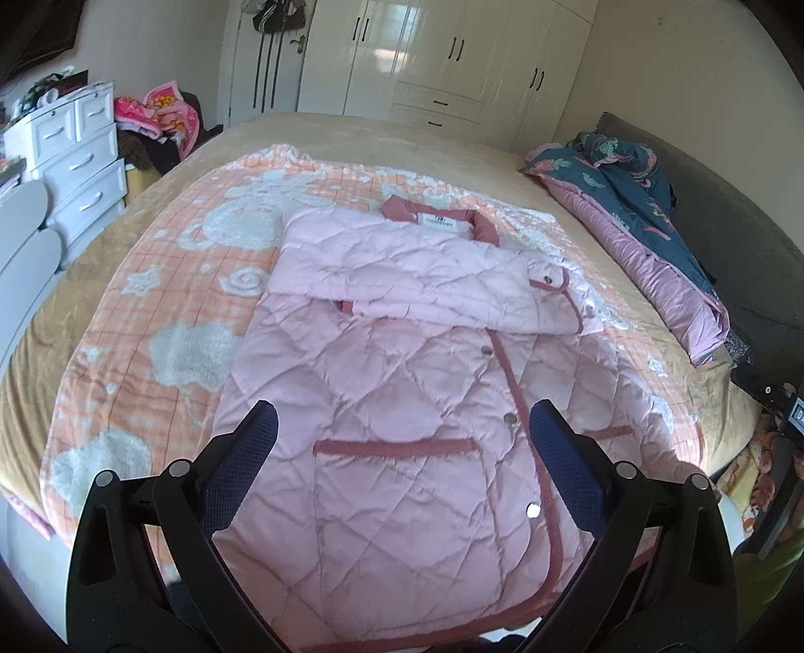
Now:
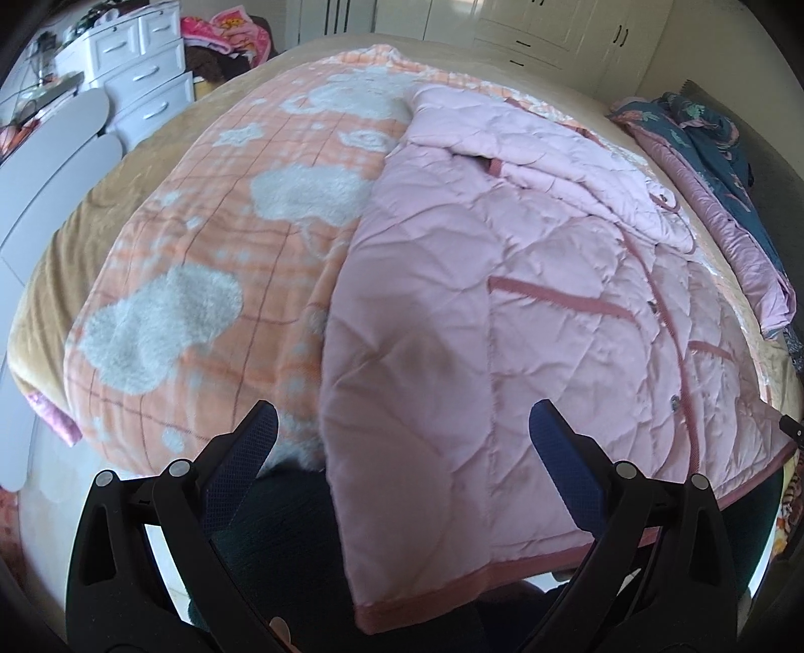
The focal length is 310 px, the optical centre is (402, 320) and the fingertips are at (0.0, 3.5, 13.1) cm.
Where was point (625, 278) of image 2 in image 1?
[473, 402]
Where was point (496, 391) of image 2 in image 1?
[320, 532]
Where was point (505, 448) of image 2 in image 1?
[330, 571]
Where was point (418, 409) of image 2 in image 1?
[258, 549]
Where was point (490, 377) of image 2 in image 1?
[315, 522]
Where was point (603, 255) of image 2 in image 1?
[450, 383]
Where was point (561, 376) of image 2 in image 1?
[376, 519]
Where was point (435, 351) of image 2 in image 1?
[267, 510]
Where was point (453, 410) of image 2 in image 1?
[283, 549]
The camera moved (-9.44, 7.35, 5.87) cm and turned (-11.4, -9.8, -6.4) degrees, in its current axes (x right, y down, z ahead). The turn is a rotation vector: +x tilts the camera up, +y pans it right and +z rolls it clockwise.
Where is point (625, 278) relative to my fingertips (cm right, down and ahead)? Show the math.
Match in image 1: (473, 402)
Lens distortion: too large to triangulate
Depth ≈ 24.1 cm
Right of the camera ≈ 21.6 cm
Down from the camera ≈ -4.0 cm
Offset = (right, down, depth) - fingertips = (21.6, -4.0, 24.1) - (0.0, 3.5, 13.1) = (21.6, -7.5, 11.0) cm
Between the fingers? no
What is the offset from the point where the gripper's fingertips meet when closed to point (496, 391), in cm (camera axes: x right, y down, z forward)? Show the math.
Match in image 1: (320, 532)
Lens distortion: too large to triangulate
Depth ≈ 16.0 cm
Right of the camera ≈ 5.1 cm
Down from the camera ≈ 3.9 cm
Offset = (right, down, depth) - fingertips = (5.1, 3.9, 16.0) - (0.0, 3.5, 13.1) = (5.1, 0.4, 2.9) cm
Between the fingers? no
